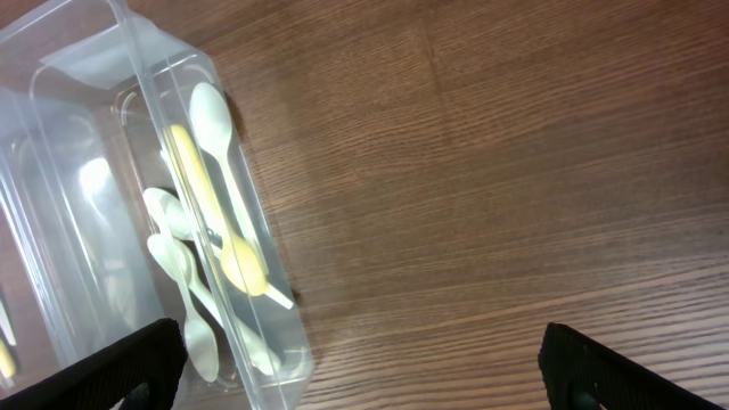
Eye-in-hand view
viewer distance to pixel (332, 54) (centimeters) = 28.2
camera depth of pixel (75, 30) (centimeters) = 24.1
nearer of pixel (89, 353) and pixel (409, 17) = pixel (409, 17)
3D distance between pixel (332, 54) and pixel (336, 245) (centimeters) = 14.9
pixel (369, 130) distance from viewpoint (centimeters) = 28.2
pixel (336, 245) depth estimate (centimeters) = 29.8
